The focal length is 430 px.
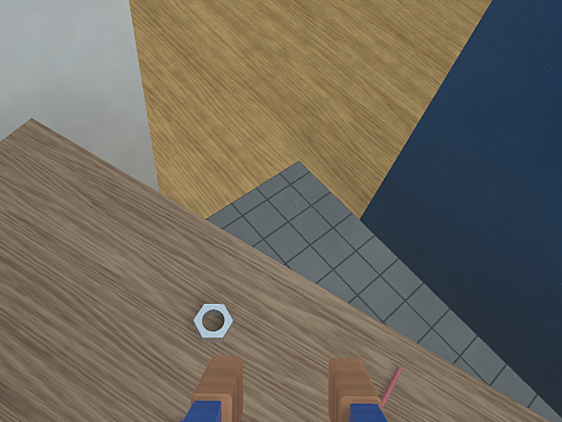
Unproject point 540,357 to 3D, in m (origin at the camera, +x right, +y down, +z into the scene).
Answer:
(0.457, 0.258, 0.759)

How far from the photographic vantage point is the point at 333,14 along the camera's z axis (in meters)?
1.904

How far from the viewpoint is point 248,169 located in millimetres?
1387

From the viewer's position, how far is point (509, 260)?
0.699 metres

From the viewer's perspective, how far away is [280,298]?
1.157 ft

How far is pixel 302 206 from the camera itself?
405 millimetres

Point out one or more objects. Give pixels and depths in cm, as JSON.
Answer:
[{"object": "nut", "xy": [210, 311], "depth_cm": 32.9}]

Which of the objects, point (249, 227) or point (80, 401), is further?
point (249, 227)

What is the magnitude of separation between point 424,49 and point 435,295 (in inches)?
69.01

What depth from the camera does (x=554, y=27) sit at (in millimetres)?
482

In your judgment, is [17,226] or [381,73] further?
[381,73]

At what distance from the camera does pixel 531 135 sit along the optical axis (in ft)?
1.857

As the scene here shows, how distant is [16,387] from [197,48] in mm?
1562

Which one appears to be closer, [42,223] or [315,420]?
[315,420]

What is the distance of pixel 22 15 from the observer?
0.490 metres

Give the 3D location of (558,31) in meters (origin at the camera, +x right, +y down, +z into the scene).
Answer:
(0.311, -0.201, 0.481)

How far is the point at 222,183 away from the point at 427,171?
2.456 ft

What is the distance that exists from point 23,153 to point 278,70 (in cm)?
137.8
